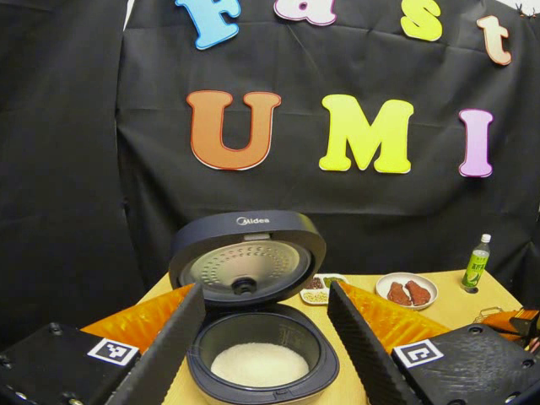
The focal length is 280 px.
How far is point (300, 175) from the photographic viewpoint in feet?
2.94

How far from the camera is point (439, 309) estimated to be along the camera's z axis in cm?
57.8

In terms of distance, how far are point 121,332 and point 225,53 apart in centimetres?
96.9

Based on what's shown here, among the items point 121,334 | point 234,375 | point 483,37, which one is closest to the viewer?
point 121,334

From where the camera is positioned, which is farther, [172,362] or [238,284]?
[238,284]

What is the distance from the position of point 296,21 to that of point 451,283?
3.746 ft

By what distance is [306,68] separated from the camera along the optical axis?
2.620 ft

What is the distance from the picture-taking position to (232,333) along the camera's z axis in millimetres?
436

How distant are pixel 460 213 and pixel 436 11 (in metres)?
0.91

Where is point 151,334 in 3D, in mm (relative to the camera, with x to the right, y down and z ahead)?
(-48, 63, 90)

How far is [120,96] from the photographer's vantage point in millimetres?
834

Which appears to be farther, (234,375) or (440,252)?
(440,252)

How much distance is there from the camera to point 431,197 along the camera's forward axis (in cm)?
82.7

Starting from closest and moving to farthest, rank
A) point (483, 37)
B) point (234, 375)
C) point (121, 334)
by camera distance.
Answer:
point (121, 334) → point (234, 375) → point (483, 37)

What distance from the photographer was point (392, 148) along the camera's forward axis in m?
0.83

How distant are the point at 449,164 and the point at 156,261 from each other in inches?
47.08

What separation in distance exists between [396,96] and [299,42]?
0.40m

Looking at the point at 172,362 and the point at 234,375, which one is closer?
the point at 172,362

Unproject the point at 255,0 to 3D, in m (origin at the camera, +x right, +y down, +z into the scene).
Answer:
(-0.062, -0.836, 0.725)

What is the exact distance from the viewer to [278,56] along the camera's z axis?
0.79m

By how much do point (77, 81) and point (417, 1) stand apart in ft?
4.20

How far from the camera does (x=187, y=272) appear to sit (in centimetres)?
34.6

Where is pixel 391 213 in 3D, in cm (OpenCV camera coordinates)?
(42.0, 5.4, 86.7)
